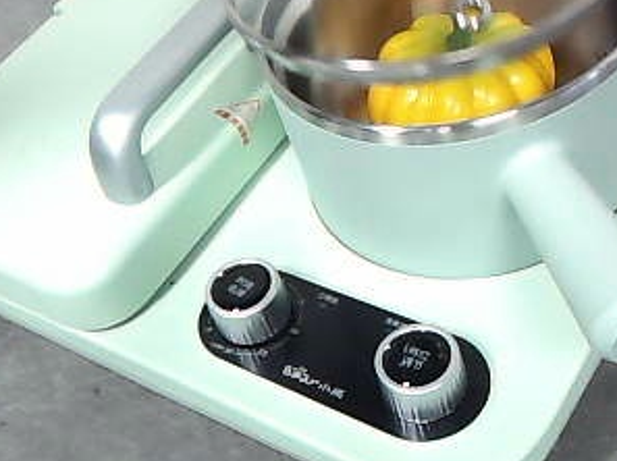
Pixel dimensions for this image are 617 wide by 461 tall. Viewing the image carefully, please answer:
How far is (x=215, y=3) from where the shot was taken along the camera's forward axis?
0.44 metres

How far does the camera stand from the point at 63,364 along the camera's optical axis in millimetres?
486

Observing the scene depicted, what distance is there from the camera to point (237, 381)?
38.3 cm

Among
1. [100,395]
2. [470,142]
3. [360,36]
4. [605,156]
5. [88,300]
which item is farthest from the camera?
[100,395]

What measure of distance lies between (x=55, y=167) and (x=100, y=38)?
9.2 centimetres

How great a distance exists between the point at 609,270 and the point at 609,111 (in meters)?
0.08

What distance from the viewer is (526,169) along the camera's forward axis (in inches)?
13.47

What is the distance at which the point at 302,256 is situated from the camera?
0.42m

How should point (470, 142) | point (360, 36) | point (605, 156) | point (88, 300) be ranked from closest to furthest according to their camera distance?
1. point (470, 142)
2. point (605, 156)
3. point (88, 300)
4. point (360, 36)

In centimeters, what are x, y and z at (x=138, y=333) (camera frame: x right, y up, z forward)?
(-7.6, -4.6, 41.4)

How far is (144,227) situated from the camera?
16.29 inches

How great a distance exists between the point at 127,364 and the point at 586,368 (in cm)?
19.7

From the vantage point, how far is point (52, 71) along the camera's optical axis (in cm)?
49.8

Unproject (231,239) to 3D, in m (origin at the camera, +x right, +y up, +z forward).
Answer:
(-0.036, -0.004, 0.440)

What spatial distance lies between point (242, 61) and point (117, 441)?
191 mm

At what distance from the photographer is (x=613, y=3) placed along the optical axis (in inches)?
14.44

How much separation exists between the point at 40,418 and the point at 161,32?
0.21 metres

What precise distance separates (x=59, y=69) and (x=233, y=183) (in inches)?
4.76

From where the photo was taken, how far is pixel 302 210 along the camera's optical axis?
44.2cm

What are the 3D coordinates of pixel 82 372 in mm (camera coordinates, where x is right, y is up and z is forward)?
(-116, -73, 479)

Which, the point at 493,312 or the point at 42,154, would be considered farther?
the point at 42,154

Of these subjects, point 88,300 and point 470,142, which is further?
point 88,300

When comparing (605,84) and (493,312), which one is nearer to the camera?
(605,84)
